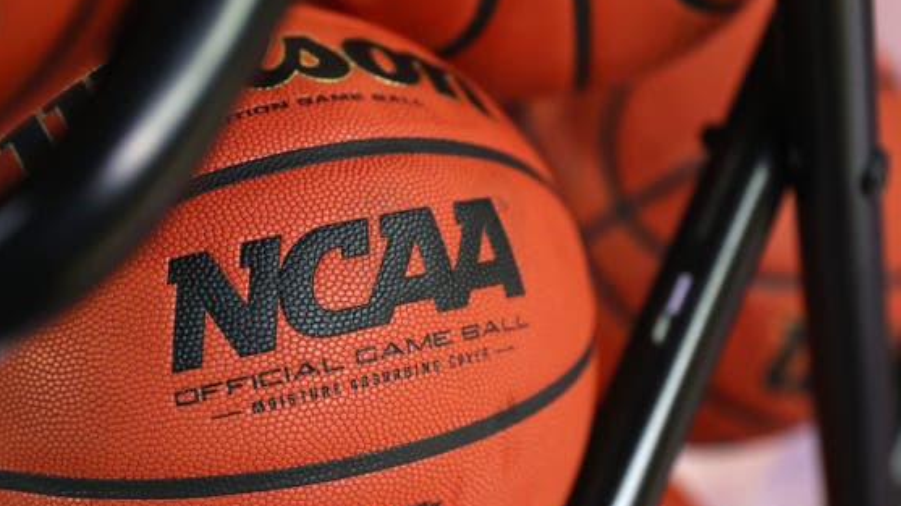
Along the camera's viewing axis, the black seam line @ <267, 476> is 60.6 cm out.
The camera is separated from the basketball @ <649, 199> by 92.3 cm.
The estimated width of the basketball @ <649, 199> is 19.7 cm.
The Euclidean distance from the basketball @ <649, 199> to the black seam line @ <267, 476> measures 37.5 cm.
